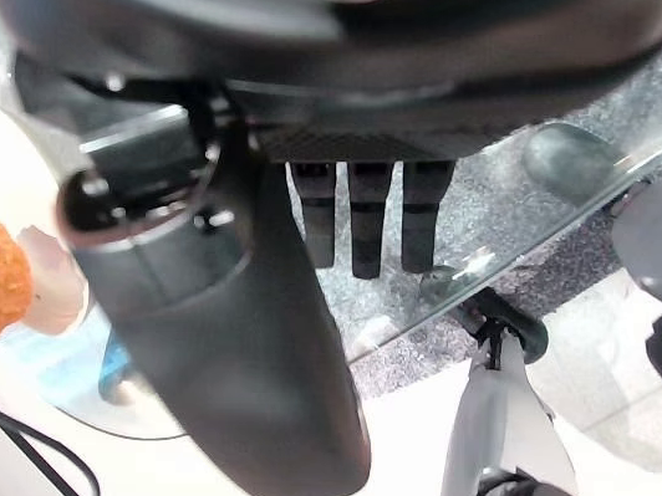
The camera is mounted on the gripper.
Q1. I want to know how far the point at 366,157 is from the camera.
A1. Looks like 71 mm.

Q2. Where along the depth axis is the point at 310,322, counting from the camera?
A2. Close to 63 mm.

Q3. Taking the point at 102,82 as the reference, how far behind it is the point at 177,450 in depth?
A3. It's 939 mm deeper.

